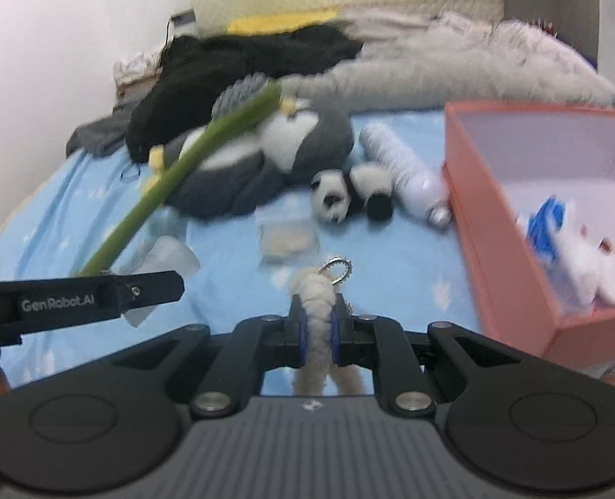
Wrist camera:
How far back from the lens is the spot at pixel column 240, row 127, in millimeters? About 450 millimeters
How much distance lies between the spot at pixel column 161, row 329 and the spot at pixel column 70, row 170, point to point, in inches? About 27.7 inches
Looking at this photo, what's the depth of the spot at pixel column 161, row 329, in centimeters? About 34.1 centimeters
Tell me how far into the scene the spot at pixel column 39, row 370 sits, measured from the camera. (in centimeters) About 30.0 centimeters
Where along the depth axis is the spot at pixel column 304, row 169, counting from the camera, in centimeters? About 46.8 centimeters
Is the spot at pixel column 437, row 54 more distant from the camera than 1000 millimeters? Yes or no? No
